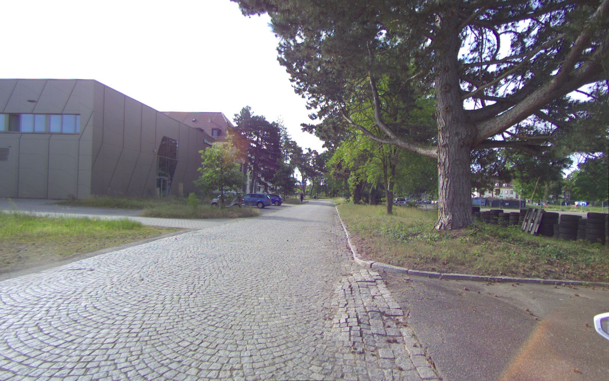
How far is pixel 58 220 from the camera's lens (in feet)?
37.0

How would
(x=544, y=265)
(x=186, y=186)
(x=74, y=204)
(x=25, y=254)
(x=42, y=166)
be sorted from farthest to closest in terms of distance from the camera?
(x=186, y=186), (x=42, y=166), (x=74, y=204), (x=25, y=254), (x=544, y=265)

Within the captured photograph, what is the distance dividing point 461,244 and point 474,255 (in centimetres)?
76

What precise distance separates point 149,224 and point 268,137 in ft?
164

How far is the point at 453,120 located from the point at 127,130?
103 feet

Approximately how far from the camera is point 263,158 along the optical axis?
6130 cm

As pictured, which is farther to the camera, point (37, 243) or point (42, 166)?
point (42, 166)

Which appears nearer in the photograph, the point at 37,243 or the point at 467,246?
the point at 467,246

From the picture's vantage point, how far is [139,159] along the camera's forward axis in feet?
109

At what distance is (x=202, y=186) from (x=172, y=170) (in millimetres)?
20581

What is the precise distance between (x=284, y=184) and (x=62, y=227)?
43.8 m

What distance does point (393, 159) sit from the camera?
18.6 m

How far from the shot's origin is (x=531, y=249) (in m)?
7.03

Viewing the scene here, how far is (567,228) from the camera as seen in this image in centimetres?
1235

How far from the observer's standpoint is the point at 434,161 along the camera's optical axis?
9.70 m

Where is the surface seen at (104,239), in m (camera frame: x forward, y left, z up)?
(9.10, 5.89, -1.30)

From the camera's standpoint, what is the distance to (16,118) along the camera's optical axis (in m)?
30.5

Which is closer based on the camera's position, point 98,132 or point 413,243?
point 413,243

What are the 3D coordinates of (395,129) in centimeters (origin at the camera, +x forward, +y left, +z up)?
(1632, -462, 318)

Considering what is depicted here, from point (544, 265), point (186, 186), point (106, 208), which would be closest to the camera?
point (544, 265)

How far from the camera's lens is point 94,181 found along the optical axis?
27.1 metres

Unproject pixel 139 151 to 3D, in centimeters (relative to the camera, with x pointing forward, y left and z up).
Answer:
(3323, 1777, 420)

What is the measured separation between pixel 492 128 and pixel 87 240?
467 inches
